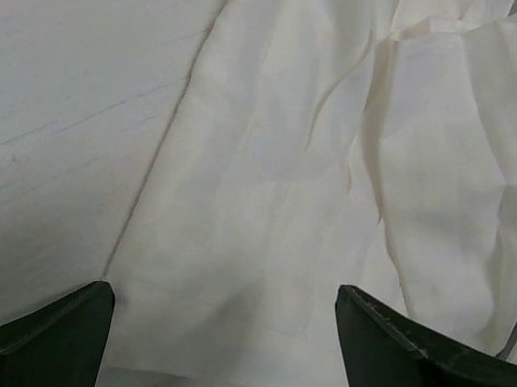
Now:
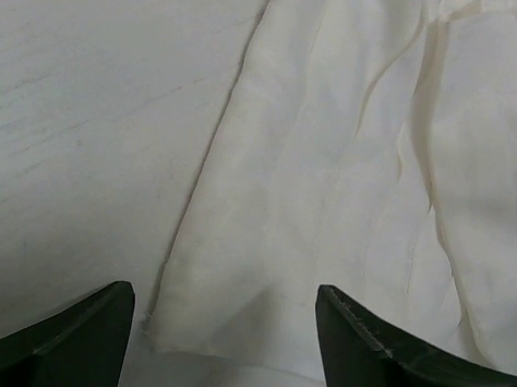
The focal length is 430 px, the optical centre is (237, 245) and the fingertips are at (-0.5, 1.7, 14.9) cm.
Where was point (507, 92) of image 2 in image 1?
[453, 111]
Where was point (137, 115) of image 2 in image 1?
[77, 129]
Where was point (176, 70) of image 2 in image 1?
[119, 84]
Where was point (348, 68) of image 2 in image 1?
[298, 83]
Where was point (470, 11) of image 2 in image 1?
[420, 31]
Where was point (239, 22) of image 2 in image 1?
[187, 35]
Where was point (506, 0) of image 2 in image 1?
[455, 21]
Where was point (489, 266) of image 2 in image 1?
[434, 277]
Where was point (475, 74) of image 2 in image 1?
[422, 93]
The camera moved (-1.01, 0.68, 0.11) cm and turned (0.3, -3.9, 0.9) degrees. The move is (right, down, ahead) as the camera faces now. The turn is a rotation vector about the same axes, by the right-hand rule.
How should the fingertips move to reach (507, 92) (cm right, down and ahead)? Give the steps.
Same point in image 1: (453, 111)
Lens distortion: small
Corrected for the turn = (453, 111) rotated by (-0.3, 3.9, -0.9) degrees = (488, 105)
Shift in x = 488 − 507 = -19 px
Pixels from centre = 488 − 237 = 251 px
Depth = (focal length × move right − pixels from centre × move ahead) ÷ shift = (430 × (-1.01) − 251 × 0.11) ÷ (-19) = (-434.3 − 27.61) ÷ (-19) = -461.91 ÷ (-19) = 24.3 cm
Right of the camera ≈ 15.5 cm
Down from the camera ≈ -8.8 cm
Offset = (right, down, depth) − fingertips = (15.5, -8.8, 24.3) − (-0.5, 1.7, 14.9) = (16.0, -10.5, 9.4) cm
Between the fingers? no
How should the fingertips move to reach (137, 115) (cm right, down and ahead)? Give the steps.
Same point in image 1: (77, 129)
Lens distortion: small
Corrected for the turn = (77, 129) rotated by (-0.3, 3.9, -0.9) degrees = (108, 136)
Shift in x = 108 − 137 = -29 px
Pixels from centre = 108 − 237 = -129 px
Depth = (focal length × move right − pixels from centre × move ahead) ÷ shift = (430 × (-1.01) − (-129) × 0.11) ÷ (-29) = (-434.3 − (-14.19)) ÷ (-29) = -420.11 ÷ (-29) = 14.5 cm
Right of the camera = (x − centre x) × depth ÷ focal length = (137 − 237) × 14.5 ÷ 430 = -3.4 cm
Down from the camera = (y − centre y) × depth ÷ focal length = (115 − 245) × 14.5 ÷ 430 = -4.4 cm
Offset = (right, down, depth) − fingertips = (-3.4, -4.4, 14.5) − (-0.5, 1.7, 14.9) = (-2.9, -6.1, -0.4) cm
Between the fingers? no
